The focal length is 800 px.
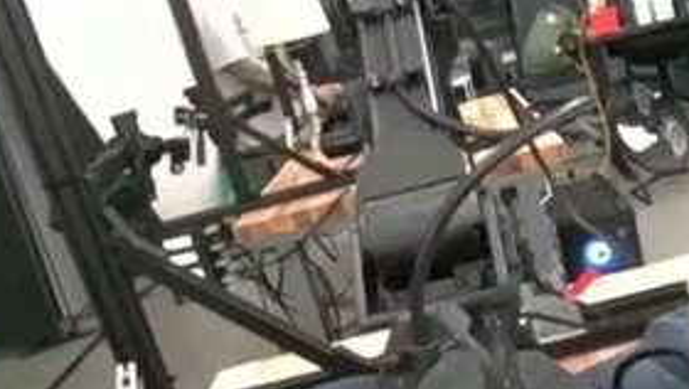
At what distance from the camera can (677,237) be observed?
294.8 cm

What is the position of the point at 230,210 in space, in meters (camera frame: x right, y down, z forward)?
(-0.266, 0.042, 1.954)

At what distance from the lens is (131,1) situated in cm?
264.0

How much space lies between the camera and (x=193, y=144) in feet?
7.231

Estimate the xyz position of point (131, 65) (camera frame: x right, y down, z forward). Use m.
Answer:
(-0.657, -0.399, 2.638)

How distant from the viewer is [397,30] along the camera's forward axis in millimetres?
474

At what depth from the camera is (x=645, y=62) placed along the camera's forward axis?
3.782 meters

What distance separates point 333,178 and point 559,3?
2505 millimetres

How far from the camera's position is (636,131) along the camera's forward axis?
356.8 cm

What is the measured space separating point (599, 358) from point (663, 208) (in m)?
2.797

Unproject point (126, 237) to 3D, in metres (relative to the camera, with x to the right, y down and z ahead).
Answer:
(-0.206, 0.043, 0.794)

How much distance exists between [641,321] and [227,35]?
1.608 metres

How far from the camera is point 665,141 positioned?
3.528m

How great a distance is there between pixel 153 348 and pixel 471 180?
0.531 metres

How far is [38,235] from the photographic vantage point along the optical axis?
12.828 feet

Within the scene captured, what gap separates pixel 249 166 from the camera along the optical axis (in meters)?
2.161

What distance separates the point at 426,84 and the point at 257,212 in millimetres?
1491
